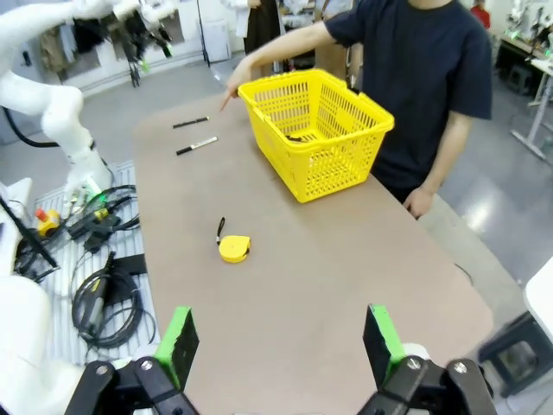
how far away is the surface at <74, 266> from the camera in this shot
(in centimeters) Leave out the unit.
81.7
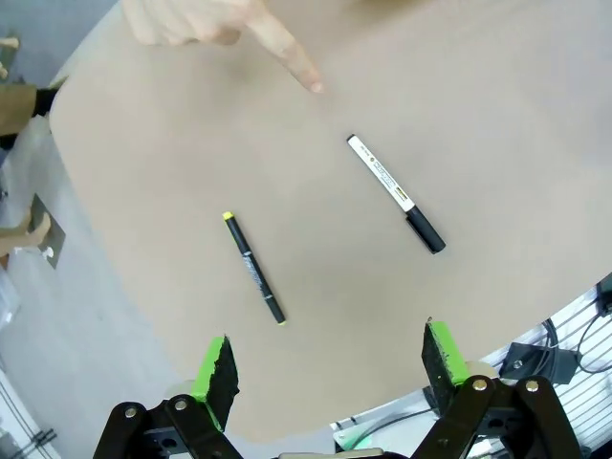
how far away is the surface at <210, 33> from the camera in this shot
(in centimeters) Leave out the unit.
20.2
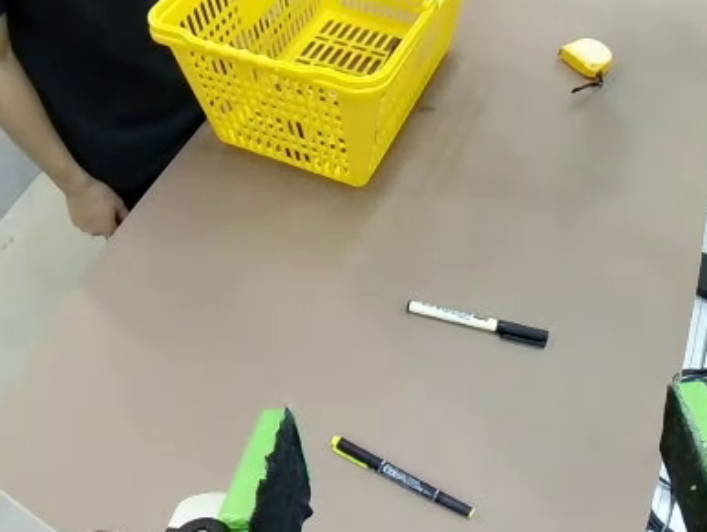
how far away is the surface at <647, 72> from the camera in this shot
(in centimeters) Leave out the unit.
81.2
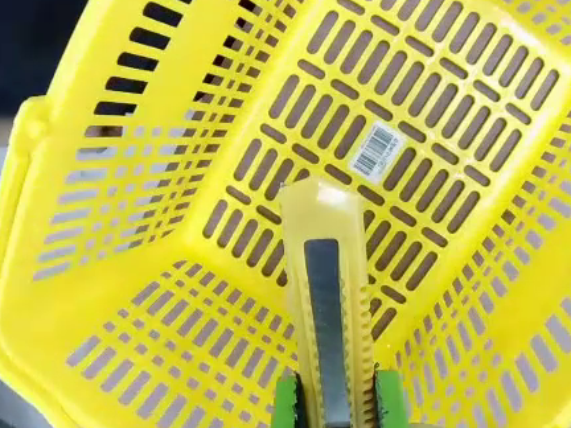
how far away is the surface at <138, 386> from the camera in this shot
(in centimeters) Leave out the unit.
24.2
